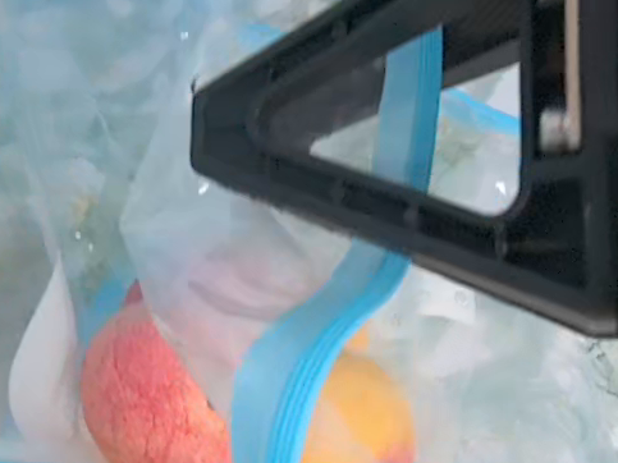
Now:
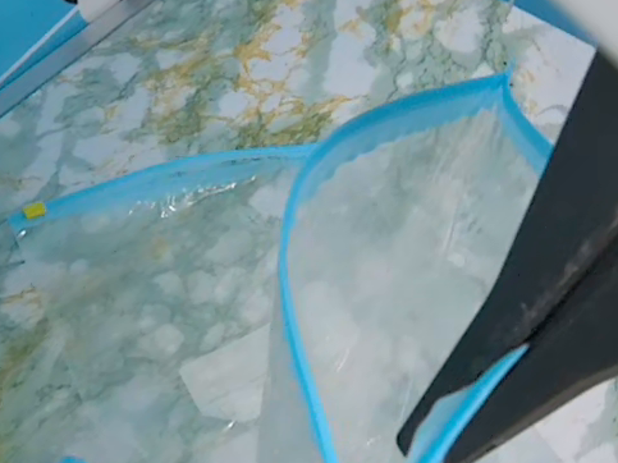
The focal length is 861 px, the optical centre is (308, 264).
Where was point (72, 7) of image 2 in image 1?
out of view
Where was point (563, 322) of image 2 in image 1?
moved
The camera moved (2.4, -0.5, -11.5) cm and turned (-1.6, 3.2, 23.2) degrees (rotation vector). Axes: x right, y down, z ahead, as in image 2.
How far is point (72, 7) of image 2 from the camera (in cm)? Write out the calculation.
Match in image 1: out of view, so can't triangulate
Estimated depth ≈ 74.7 cm
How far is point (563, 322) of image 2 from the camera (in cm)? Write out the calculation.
Match in image 1: it moved, so can't triangulate
Estimated depth ≈ 14.0 cm
